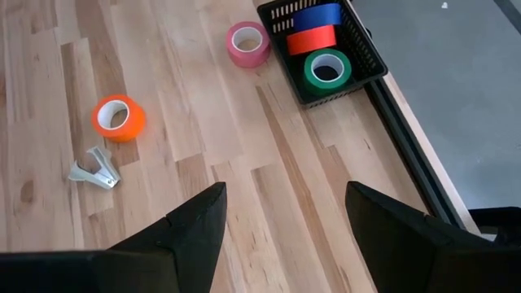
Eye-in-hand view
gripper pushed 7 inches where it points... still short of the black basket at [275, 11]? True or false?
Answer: True
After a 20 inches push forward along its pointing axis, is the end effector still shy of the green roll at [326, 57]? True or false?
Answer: False
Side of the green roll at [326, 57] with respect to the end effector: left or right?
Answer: Right
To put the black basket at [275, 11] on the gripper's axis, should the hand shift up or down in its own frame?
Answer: Up
